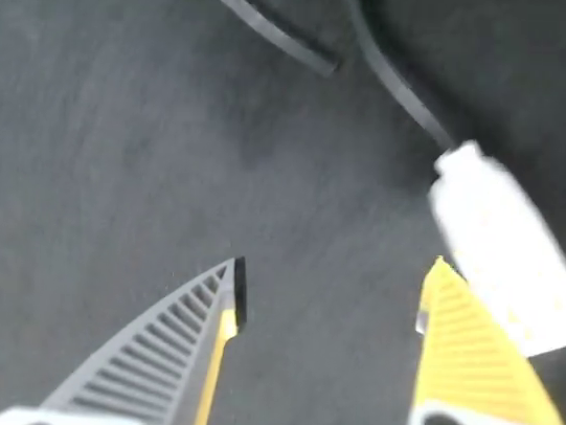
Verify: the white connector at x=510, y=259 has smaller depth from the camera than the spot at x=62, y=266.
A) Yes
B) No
A

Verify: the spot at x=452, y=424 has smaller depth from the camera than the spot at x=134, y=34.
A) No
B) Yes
B

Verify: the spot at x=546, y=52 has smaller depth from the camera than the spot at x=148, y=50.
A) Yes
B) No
A

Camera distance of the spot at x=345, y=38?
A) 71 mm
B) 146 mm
B

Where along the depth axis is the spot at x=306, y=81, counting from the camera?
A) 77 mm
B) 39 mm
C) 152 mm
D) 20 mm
C

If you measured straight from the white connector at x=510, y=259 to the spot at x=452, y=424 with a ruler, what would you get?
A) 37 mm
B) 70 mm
B

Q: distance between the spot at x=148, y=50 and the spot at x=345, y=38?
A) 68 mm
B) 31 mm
A

